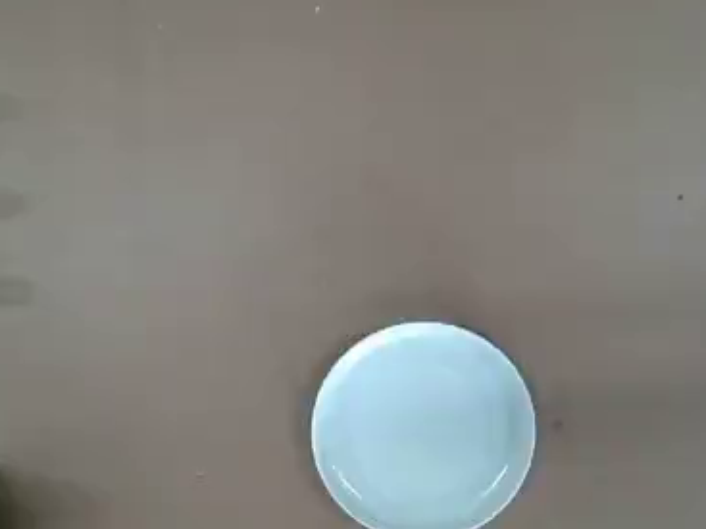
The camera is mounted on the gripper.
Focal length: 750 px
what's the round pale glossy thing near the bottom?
It's a plate or shallow dish.
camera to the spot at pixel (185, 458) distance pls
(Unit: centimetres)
around 62.9 cm
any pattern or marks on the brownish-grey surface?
mostly plain, a few tiny specks
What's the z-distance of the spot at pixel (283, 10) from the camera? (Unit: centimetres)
around 62.8 cm
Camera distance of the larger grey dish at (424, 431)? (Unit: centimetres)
around 62.0 cm
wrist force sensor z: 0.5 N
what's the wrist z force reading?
0.5 N
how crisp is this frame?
soft, slightly blurry
